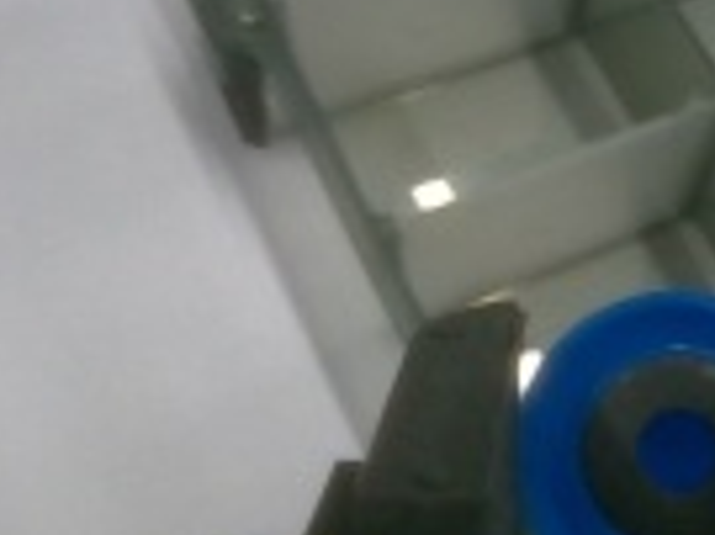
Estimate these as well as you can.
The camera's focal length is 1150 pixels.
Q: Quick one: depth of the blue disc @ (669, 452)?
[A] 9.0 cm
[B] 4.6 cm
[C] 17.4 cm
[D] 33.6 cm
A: [A] 9.0 cm
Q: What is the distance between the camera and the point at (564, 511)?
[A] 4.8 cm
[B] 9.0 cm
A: [B] 9.0 cm
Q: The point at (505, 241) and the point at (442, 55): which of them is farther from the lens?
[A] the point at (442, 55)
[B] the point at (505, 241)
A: [A] the point at (442, 55)
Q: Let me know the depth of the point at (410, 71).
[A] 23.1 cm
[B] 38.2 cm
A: [A] 23.1 cm
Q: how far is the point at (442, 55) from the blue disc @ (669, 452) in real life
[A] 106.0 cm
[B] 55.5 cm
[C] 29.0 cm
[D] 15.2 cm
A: [D] 15.2 cm
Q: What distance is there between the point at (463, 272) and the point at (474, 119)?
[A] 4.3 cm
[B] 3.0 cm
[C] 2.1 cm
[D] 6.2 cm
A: [A] 4.3 cm
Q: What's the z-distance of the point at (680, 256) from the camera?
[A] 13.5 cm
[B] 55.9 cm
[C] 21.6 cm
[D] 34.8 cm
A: [C] 21.6 cm
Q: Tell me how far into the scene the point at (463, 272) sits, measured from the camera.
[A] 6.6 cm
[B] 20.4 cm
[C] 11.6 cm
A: [B] 20.4 cm
